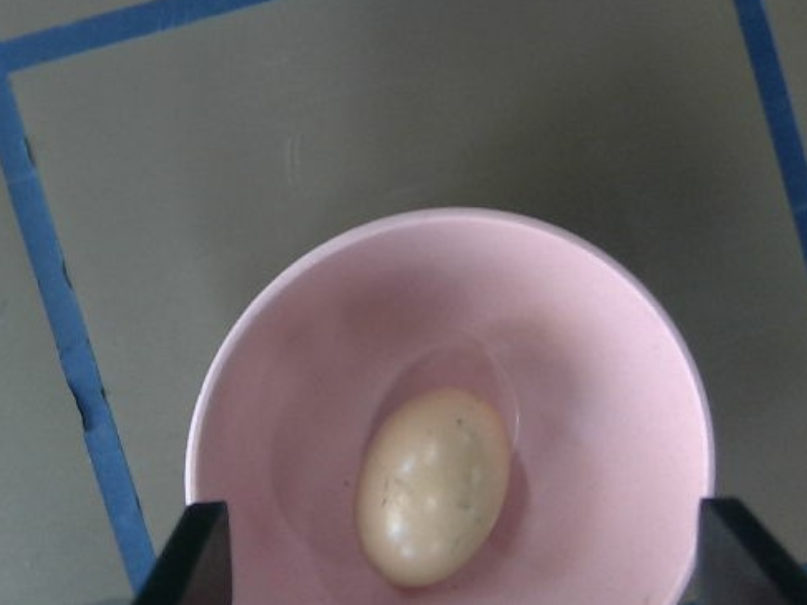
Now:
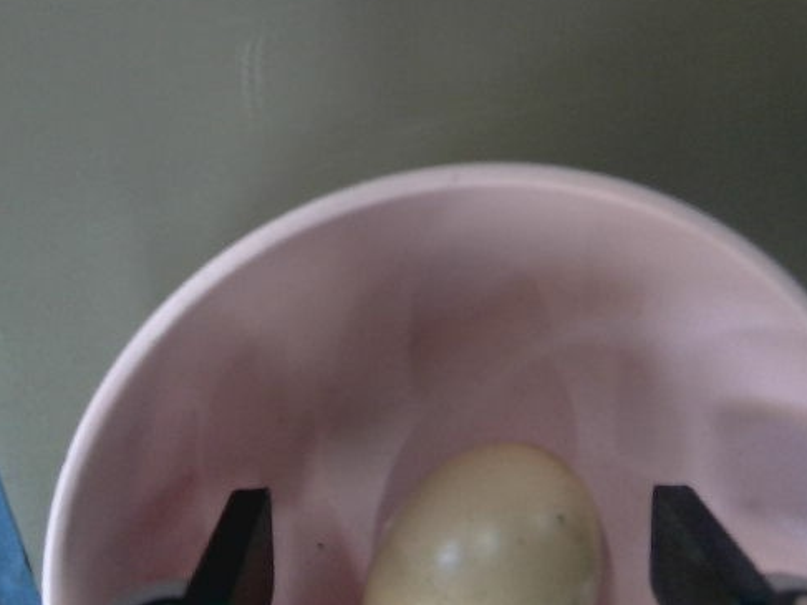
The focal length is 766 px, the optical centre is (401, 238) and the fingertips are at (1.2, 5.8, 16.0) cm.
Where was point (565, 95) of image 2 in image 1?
[502, 165]
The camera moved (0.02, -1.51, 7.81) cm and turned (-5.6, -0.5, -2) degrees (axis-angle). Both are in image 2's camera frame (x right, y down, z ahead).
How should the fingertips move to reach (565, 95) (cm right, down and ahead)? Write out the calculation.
Match in image 1: (502, 165)
Lens distortion: small
Corrected for the turn = (502, 165) rotated by (5.6, 0.5, 2) degrees = (514, 92)
Disparity in x = 514 − 565 = -51 px
Pixels from centre = 514 − 401 = 113 px
Depth = (focal length × move right − pixels from centre × move ahead) ÷ disparity = (766 × 0.02 − 113 × 7.81) ÷ (-51) = (15.32 − 882.53) ÷ (-51) = -867.21 ÷ (-51) = 17.0 cm
Right of the camera = (x − centre x) × depth ÷ focal length = (565 − 401) × 17.0 ÷ 766 = 3.6 cm
Down from the camera = (y − centre y) × depth ÷ focal length = (95 − 238) × 17.0 ÷ 766 = -3.2 cm
Offset = (right, down, depth) − fingertips = (3.6, -3.2, 17.0) − (1.2, 5.8, 16.0) = (2.4, -9.0, 1.0) cm
Between the fingers? no
